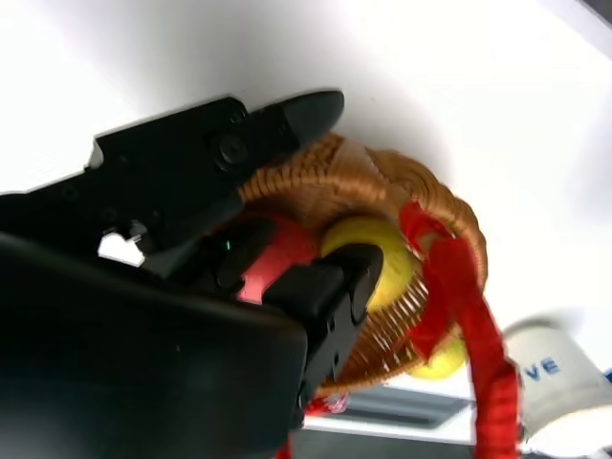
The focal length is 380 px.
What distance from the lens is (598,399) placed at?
32.2 centimetres

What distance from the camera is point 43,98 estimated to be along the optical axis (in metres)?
0.201

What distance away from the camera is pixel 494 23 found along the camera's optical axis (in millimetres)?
214

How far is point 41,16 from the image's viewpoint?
0.179 metres

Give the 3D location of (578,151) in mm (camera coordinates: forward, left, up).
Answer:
(280, -202, 61)

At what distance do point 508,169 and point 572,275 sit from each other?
0.165m

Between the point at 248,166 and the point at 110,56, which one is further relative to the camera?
the point at 110,56

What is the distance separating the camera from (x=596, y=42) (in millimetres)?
230

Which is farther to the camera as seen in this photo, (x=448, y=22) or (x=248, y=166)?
(x=448, y=22)

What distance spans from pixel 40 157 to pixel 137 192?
193 mm

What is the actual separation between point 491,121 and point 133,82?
22.5 cm

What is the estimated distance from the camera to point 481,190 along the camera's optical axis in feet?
0.947

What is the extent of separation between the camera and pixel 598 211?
321 millimetres

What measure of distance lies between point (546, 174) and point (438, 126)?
0.108 meters

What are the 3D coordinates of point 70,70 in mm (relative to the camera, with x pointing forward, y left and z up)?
(195, 125, 85)

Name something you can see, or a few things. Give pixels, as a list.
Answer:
- apple (273, 264)
- wicker wall (287, 182)

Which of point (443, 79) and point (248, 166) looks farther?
point (443, 79)

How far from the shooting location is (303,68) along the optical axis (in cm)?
21.4
